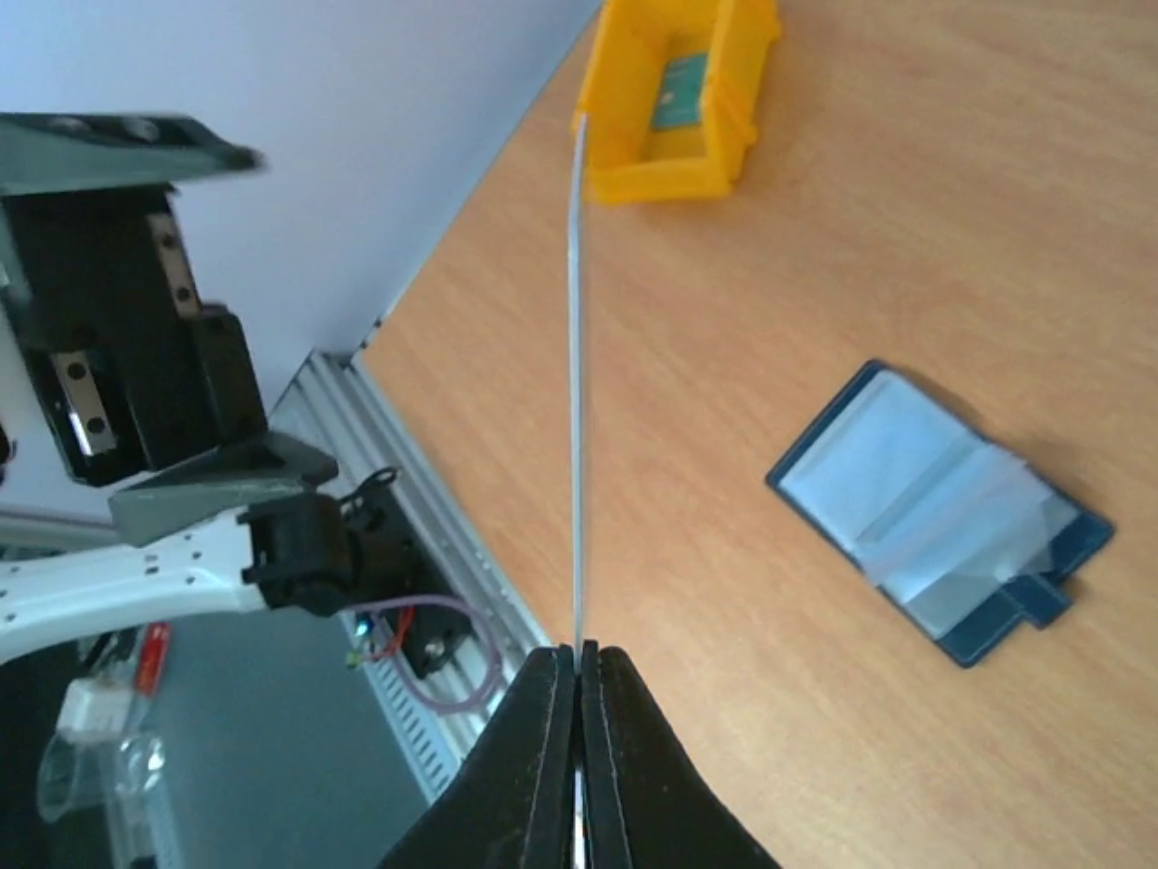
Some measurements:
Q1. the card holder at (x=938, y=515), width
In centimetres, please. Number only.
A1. 10.0

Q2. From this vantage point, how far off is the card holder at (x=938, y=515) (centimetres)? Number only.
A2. 38.7

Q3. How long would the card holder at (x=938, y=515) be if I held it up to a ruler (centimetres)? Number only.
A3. 16.6

